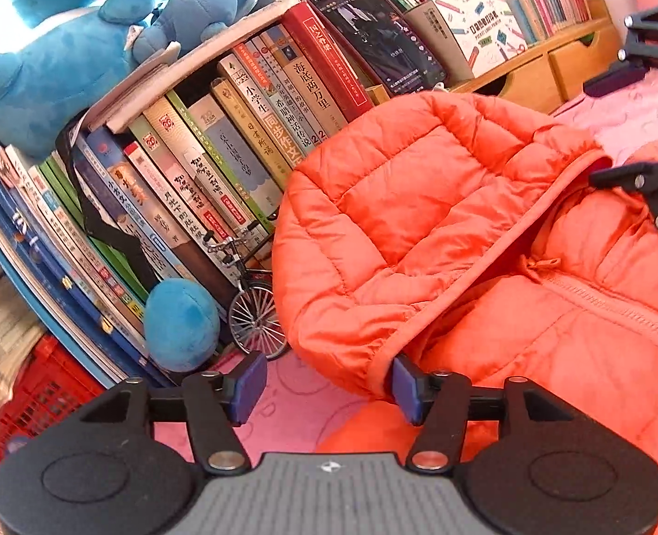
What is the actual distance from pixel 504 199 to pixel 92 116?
0.32m

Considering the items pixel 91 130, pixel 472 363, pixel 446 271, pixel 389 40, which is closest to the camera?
pixel 472 363

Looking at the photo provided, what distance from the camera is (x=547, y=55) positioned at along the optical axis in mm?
299

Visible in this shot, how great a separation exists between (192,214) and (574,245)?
288 mm

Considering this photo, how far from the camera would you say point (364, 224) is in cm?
22.0

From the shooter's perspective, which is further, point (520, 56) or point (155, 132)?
point (520, 56)

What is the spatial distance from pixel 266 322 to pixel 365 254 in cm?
11.2

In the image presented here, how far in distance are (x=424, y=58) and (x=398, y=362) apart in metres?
0.31

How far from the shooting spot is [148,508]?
1.61 inches

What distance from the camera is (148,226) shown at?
0.877ft

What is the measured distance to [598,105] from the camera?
28.7 cm

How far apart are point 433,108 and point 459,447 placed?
24.5cm

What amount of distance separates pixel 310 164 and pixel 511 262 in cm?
14.9

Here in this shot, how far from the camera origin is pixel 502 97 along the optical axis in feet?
0.98

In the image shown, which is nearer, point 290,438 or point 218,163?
point 290,438

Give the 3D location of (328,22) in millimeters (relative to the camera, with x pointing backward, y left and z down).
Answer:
(-272, 1, -236)

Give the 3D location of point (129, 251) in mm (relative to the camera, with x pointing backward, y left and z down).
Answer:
(-242, 158, -13)

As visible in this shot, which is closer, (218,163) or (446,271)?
(446,271)

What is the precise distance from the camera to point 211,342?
0.27m

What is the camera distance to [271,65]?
268 millimetres

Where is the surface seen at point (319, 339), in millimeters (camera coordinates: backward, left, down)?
(-162, 5, 34)

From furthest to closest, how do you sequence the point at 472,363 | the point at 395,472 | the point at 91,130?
the point at 91,130, the point at 472,363, the point at 395,472

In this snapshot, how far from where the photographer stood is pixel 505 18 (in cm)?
27.2
